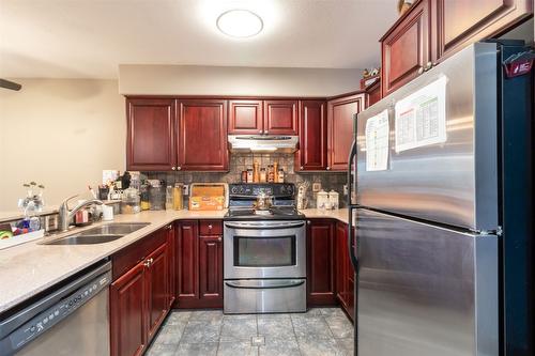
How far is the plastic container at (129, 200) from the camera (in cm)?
283.6
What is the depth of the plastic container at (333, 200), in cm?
304.3
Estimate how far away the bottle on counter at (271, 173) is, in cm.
313.7
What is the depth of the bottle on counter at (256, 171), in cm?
312.4
